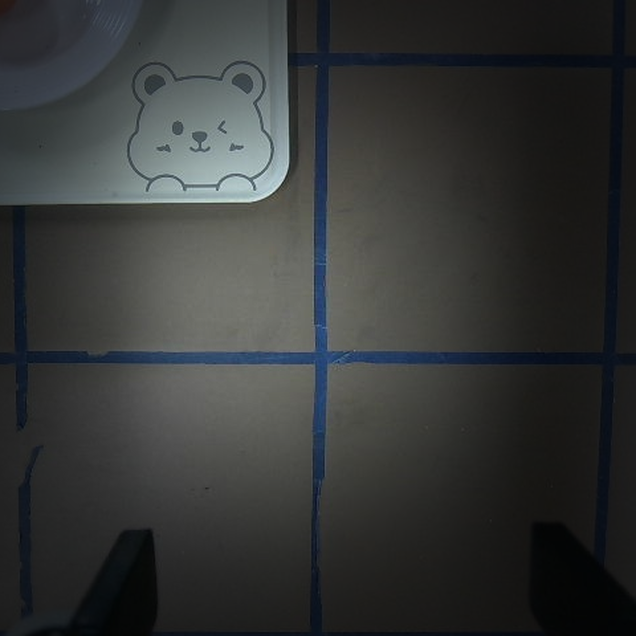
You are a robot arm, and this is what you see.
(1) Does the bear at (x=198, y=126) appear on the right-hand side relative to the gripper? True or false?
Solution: false
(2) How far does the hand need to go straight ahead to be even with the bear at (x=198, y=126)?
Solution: 352 millimetres
